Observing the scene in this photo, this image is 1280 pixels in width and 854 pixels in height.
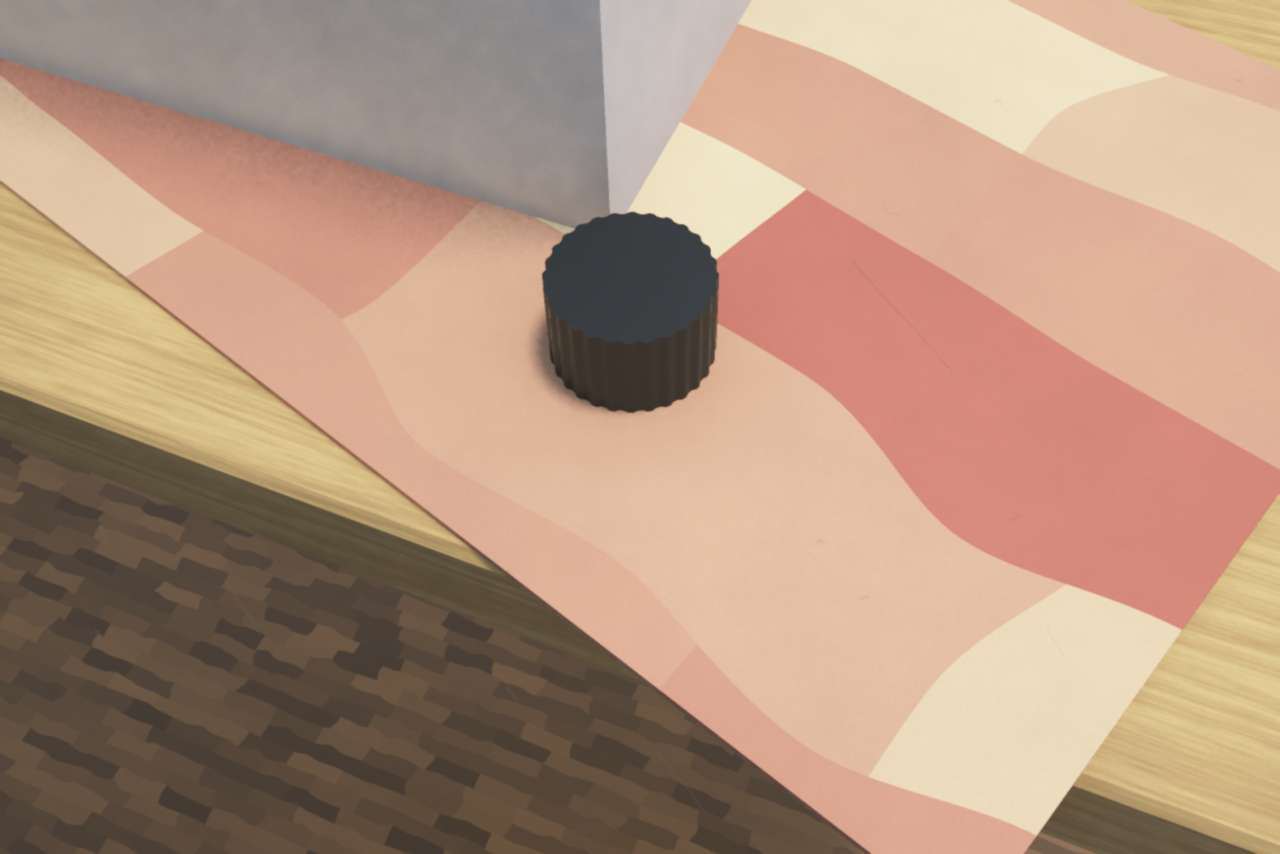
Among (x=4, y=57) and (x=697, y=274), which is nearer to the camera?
(x=697, y=274)

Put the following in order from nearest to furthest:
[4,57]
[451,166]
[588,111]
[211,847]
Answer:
[588,111], [451,166], [4,57], [211,847]

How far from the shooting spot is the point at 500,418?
297mm

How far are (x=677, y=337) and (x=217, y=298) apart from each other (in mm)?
109

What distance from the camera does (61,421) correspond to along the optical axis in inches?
12.16

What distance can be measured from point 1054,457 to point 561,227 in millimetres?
122

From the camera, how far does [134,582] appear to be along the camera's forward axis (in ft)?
4.00

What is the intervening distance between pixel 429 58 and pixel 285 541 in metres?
0.11

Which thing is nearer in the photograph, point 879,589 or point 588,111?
point 879,589

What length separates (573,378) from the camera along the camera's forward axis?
0.30 metres

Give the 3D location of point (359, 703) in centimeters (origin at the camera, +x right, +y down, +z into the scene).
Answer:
(-22.7, 22.4, 115.0)

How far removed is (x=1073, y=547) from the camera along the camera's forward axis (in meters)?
0.28

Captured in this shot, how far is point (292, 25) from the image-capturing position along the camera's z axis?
31.4 cm

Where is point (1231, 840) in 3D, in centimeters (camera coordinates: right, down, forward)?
(10.2, 7.1, 24.5)

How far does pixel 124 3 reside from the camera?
0.33 metres

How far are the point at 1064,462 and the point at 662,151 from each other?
0.402ft

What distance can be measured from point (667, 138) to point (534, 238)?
0.144 ft

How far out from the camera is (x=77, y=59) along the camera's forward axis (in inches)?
13.99

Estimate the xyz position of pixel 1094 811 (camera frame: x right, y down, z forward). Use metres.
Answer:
(0.082, 0.069, 0.256)

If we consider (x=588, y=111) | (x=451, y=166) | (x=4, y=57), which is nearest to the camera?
(x=588, y=111)

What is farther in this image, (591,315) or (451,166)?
(451,166)

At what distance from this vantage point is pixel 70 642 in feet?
3.90

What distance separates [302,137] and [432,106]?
0.147 ft
